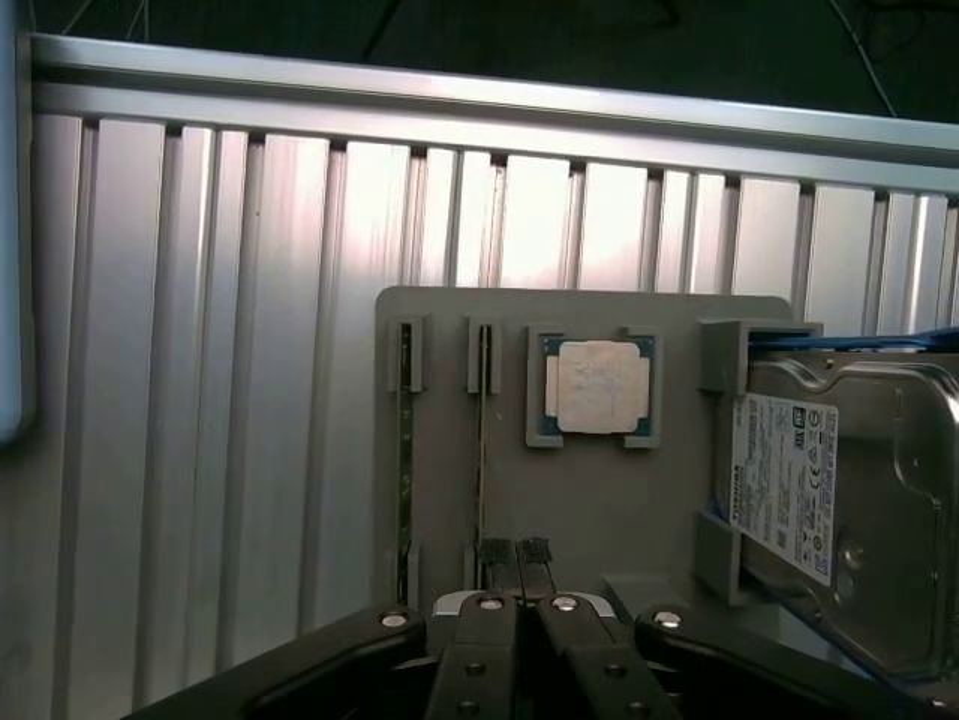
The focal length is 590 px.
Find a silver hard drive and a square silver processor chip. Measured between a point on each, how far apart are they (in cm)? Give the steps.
Silver hard drive: pixel (832, 495), depth ~ 19.8 cm
Square silver processor chip: pixel (597, 386), depth ~ 27.7 cm
Offset in the image plane ~ 7.3 cm
Depth offset = 27.7 - 19.8 = 7.9 cm
Distance = sqrt(offset in the image plane**2 + depth offset**2) = sqrt(7.3**2 + 7.9**2) = 10.8 cm
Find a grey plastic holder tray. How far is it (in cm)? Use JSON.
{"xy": [600, 503], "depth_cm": 29.1}
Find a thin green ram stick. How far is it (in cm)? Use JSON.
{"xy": [481, 450], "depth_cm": 28.1}
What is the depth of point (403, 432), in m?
0.274
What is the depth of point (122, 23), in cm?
109.7
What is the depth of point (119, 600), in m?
0.290
